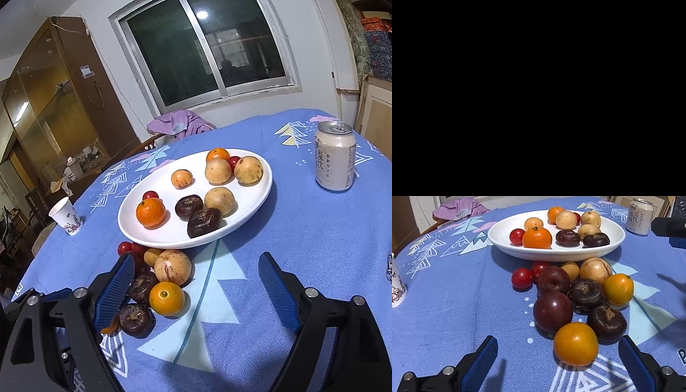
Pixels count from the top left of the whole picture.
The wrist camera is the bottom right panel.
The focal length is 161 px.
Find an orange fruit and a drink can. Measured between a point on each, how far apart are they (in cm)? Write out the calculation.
Orange fruit: pixel (576, 343), depth ≈ 11.9 cm
Drink can: pixel (640, 216), depth ≈ 31.9 cm
Offset in the image plane ≈ 29.2 cm
Depth offset = 31.9 − 11.9 = 20.0 cm
Distance = √(offset in the image plane² + depth offset²) = √(29.2² + 20.0²) = 35.4 cm
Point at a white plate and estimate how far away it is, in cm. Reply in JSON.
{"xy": [508, 247], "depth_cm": 20.0}
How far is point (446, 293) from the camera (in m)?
0.21
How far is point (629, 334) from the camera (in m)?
0.16
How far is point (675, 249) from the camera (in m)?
0.30
